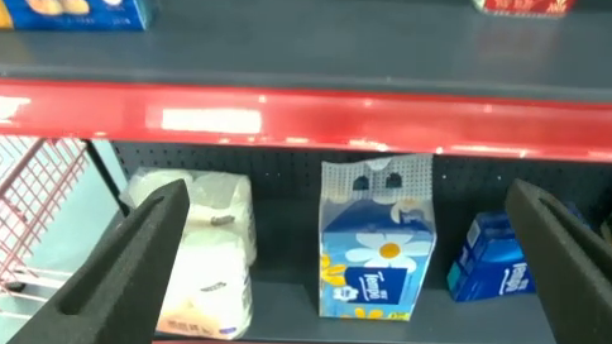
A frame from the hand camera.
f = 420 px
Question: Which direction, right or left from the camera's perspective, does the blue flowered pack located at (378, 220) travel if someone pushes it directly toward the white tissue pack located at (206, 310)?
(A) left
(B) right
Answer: (A)

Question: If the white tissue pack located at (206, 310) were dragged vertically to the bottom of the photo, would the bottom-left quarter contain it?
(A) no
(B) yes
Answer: (B)

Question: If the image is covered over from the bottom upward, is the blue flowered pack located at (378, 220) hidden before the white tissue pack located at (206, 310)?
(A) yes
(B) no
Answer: (B)

